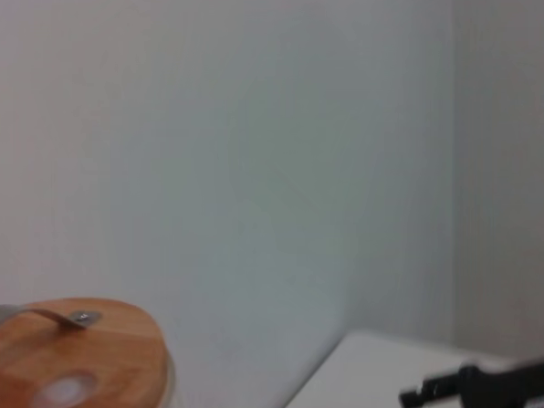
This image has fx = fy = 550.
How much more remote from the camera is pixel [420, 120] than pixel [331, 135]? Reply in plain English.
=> 0.211 m.
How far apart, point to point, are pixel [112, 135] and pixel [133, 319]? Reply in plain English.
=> The distance is about 0.166 m.
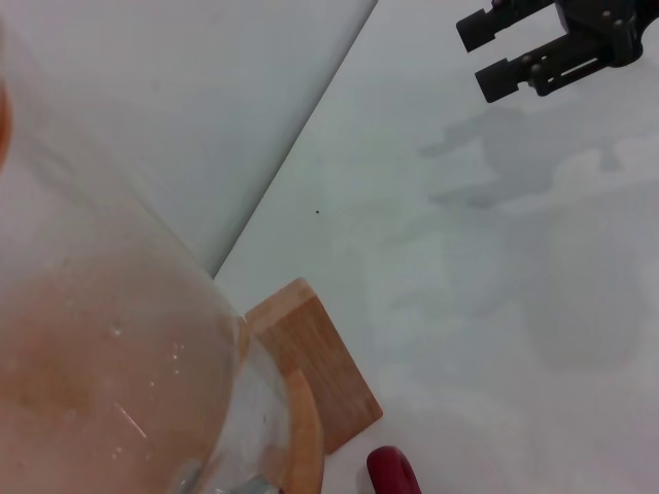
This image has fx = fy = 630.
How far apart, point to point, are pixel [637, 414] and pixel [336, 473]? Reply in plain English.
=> The distance is about 0.157 m.
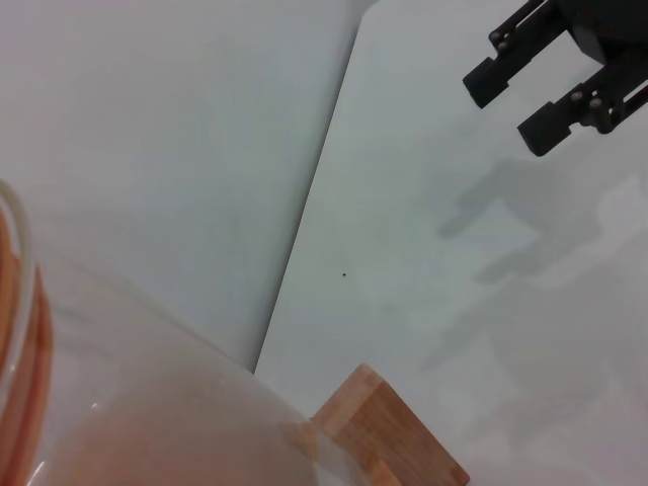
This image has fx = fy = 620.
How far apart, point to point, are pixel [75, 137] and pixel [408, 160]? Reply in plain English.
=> The distance is about 0.243 m.
